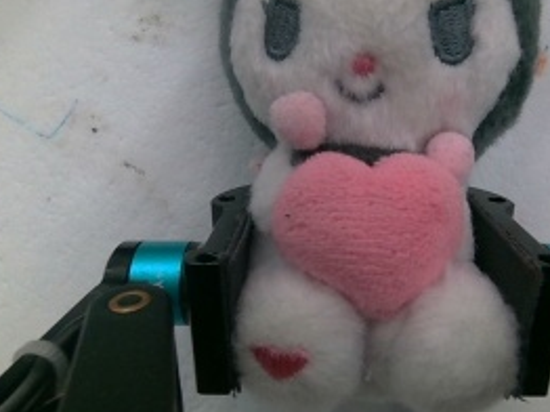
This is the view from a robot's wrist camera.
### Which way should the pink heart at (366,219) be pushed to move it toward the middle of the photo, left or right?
left

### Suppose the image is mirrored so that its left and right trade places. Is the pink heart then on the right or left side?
left

